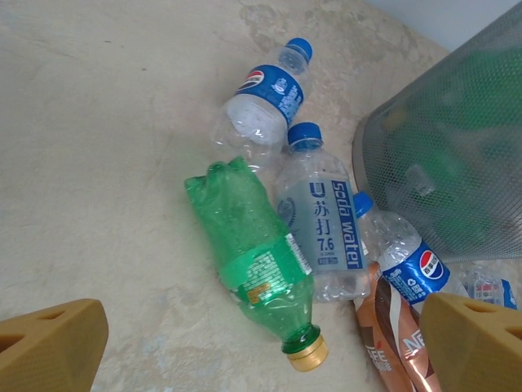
(1) To bring the Pepsi-labelled bottle at pixel (412, 269) within the gripper's grasp, should the gripper travel toward the camera image's left side?
Solution: no
(2) To touch the Pepsi-labelled bottle at pixel (412, 269) and then the blue-labelled bottle at pixel (312, 185), should the gripper travel to the right or left?
Solution: left
(3) Suppose you tipped the photo onto its side so its top edge faced right. Which of the Pepsi-labelled bottle at pixel (412, 269) or the blue-labelled bottle at pixel (312, 185) would sit nearer the right edge?
Solution: the blue-labelled bottle
(4) If the blue-labelled bottle at pixel (312, 185) is the target, is a leftward correction in the camera view the wrong move?
Solution: yes
